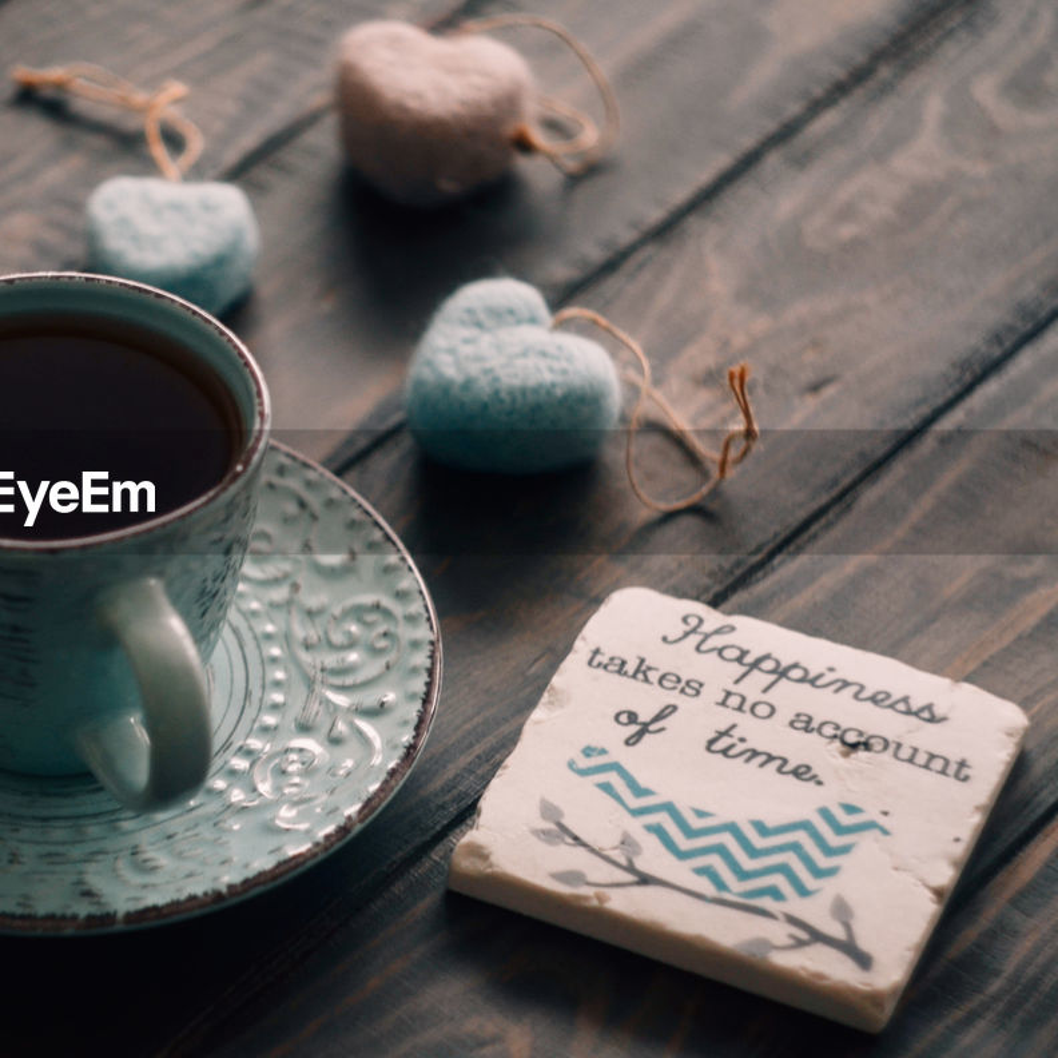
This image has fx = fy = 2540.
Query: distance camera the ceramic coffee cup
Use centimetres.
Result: 47.1
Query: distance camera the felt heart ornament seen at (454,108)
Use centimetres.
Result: 66.1
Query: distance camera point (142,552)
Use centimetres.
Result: 46.9
